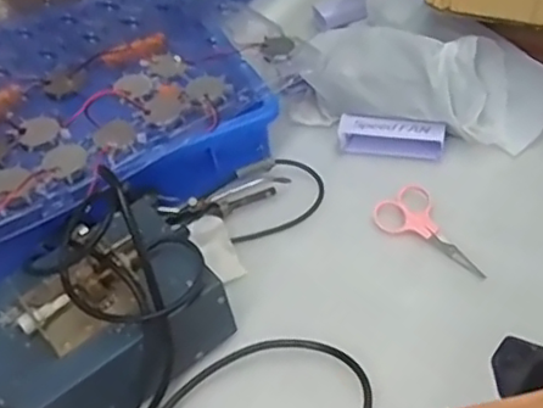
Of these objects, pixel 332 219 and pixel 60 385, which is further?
pixel 332 219

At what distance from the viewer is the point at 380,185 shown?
0.619 meters

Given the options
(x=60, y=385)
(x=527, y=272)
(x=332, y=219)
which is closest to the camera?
(x=60, y=385)

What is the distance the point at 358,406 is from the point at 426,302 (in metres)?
0.099

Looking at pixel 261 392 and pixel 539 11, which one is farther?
pixel 539 11

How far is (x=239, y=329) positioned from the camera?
541mm

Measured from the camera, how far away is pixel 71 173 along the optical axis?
556 mm

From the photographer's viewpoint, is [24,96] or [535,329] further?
[24,96]

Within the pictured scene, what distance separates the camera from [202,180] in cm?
61.6

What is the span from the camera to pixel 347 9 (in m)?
0.781

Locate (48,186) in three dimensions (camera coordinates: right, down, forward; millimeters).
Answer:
(-163, -15, 551)

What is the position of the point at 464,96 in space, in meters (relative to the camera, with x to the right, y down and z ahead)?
(0.181, -0.100, 0.618)

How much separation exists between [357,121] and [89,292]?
288mm

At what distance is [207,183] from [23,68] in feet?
0.649

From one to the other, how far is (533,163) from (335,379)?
0.284m

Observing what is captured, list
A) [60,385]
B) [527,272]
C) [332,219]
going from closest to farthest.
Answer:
[60,385]
[527,272]
[332,219]

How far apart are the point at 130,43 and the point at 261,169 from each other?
18.1 centimetres

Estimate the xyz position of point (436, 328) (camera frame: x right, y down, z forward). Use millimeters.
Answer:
(125, 94, 513)

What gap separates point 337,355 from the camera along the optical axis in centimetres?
51.2

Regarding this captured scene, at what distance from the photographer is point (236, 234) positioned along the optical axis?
603 millimetres

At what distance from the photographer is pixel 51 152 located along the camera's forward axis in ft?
1.854

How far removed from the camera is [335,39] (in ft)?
2.167

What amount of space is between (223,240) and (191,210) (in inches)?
1.45
